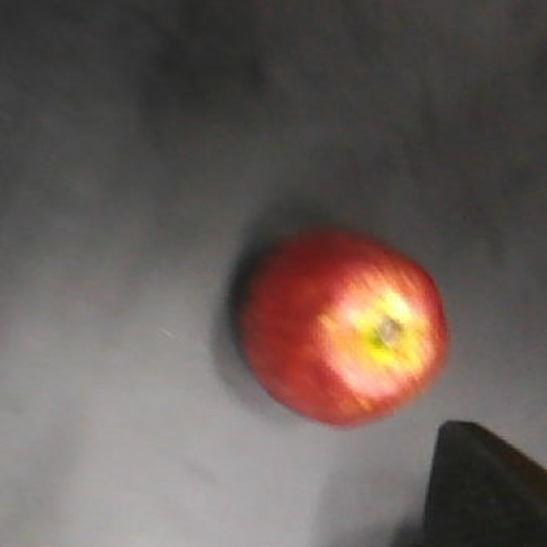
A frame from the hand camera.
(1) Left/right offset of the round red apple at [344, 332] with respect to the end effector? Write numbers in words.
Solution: Right: six centimetres.
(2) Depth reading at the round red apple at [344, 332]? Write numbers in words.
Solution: Twenty-eight centimetres.
